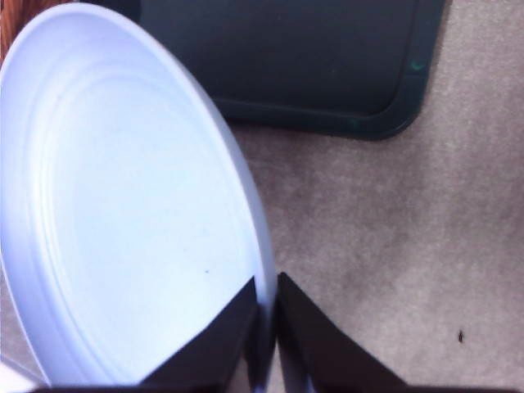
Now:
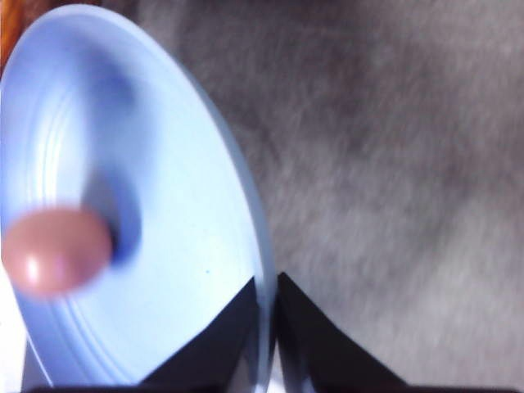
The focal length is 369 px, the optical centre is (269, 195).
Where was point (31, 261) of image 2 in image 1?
out of view
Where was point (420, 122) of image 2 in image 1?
[323, 236]
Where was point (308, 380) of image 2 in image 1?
on the gripper
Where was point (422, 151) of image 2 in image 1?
[325, 260]
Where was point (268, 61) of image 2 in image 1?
hidden
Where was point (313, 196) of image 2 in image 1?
hidden
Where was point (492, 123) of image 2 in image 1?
[374, 240]
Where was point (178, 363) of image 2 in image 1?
on the gripper
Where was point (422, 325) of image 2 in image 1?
out of view
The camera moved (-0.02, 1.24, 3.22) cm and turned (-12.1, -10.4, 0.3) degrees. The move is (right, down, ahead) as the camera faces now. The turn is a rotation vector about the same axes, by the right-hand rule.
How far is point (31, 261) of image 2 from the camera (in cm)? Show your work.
Same point in image 1: out of view, so can't triangulate
Depth by eye ~ 16.7 cm
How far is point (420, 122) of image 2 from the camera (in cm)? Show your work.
Same point in image 1: (323, 236)
Lens distortion: small
Without the rotation = (323, 236) rotated by (12.1, 10.4, -0.3) degrees = (394, 157)
Disparity in y = 157 - 122 = 35 px
Pixels from centre = 157 - 195 = -38 px
Depth = (focal length * move down - pixels from centre * move ahead) / disparity = (369 * 1.24 - (-38) * 3.22) / 35 = (457.56 - (-122.36)) / 35 = 579.92 / 35 = 16.6 cm
